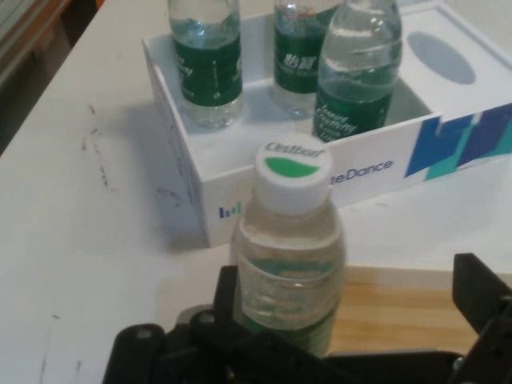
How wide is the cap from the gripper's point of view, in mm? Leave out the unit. 29
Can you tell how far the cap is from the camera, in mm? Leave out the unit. 189
